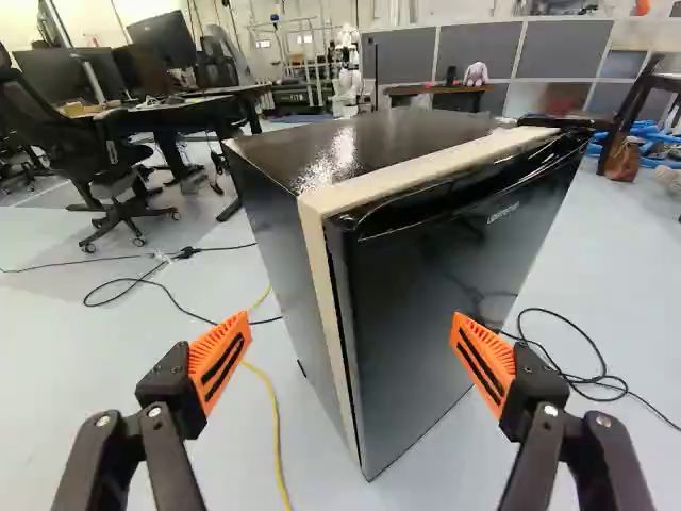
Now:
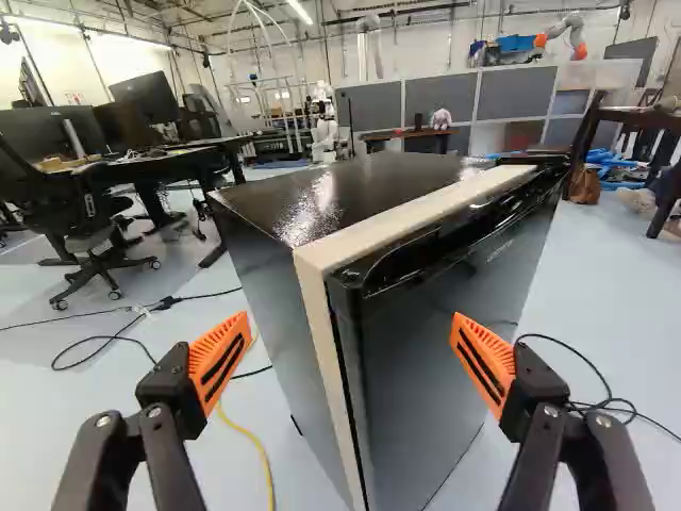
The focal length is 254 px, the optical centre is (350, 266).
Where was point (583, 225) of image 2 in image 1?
[614, 203]
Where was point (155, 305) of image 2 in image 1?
[177, 253]
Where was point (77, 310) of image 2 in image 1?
[104, 253]
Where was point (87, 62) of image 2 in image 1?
[104, 0]
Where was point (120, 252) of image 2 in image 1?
[142, 201]
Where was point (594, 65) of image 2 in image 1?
[657, 23]
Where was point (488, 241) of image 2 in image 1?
[492, 201]
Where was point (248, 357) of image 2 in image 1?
[262, 306]
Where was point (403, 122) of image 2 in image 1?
[434, 76]
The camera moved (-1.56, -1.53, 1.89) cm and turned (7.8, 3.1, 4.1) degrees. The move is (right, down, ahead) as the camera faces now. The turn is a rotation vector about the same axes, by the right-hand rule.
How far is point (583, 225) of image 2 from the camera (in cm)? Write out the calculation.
Same point in image 1: (614, 203)
Lens distortion: too large to triangulate
Depth: about 198.2 cm
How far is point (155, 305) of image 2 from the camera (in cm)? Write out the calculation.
Same point in image 1: (177, 253)
Lens distortion: small
With the camera's turn undone = (177, 253) rotated by (-7.8, -3.1, -4.1) degrees = (156, 301)
Parallax in y = 301 - 305 = -4 px, too small to triangulate
Depth: about 151.7 cm
